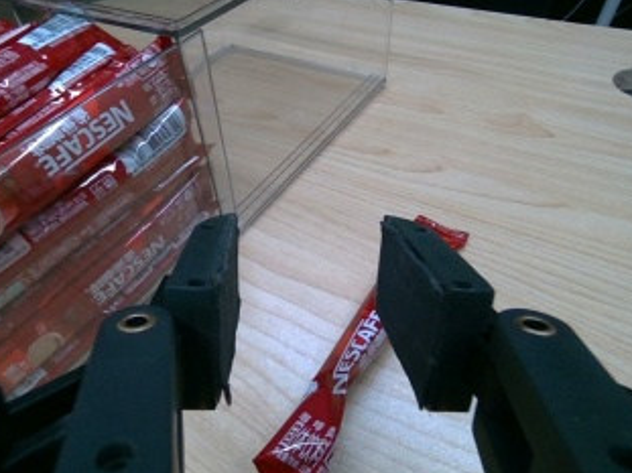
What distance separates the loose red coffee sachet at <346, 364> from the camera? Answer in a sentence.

The loose red coffee sachet at <346, 364> sits 6.5in from the camera.

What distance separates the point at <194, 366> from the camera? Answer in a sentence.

The point at <194, 366> sits 3.0in from the camera.

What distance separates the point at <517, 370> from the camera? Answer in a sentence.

The point at <517, 370> sits 2.6in from the camera.

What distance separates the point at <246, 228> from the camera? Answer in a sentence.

The point at <246, 228> sits 9.2in from the camera.

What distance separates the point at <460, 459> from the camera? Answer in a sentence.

The point at <460, 459> sits 6.1in from the camera.

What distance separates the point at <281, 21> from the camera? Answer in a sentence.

The point at <281, 21> sits 7.7in from the camera.

